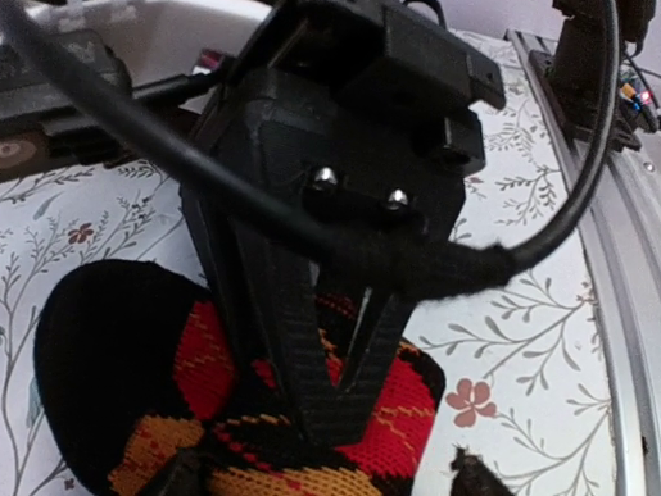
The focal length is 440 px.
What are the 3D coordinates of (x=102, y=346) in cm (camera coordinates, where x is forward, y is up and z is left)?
(10.4, -2.6, 6.1)

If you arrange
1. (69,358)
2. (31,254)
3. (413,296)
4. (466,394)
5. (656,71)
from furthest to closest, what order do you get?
(656,71) > (31,254) > (466,394) > (69,358) > (413,296)

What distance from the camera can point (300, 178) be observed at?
92 millimetres

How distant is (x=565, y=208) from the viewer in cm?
7.5

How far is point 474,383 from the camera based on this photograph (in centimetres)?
14.3

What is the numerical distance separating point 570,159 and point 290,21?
0.244m

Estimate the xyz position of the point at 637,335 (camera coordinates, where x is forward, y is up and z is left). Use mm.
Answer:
(158, -38, -135)

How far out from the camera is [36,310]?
0.153 metres

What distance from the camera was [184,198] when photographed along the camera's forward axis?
0.435 ft

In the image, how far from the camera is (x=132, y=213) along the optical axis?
0.653 feet

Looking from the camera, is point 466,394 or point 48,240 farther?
point 48,240

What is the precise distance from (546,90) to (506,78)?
39 mm

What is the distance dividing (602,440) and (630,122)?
1.042ft

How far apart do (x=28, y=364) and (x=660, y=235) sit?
32.2 centimetres

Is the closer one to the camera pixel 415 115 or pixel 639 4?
pixel 415 115

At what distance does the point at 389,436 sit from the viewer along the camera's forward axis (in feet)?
0.331

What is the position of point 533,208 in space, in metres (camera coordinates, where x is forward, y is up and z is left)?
(0.219, 0.022, -0.109)

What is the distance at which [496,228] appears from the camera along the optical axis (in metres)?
0.204

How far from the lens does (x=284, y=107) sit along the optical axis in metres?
0.092

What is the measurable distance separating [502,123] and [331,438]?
0.877ft

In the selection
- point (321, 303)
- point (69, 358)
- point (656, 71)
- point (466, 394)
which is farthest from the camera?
point (656, 71)

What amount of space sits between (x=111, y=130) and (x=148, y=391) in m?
0.091

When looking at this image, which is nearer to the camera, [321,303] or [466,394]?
[321,303]
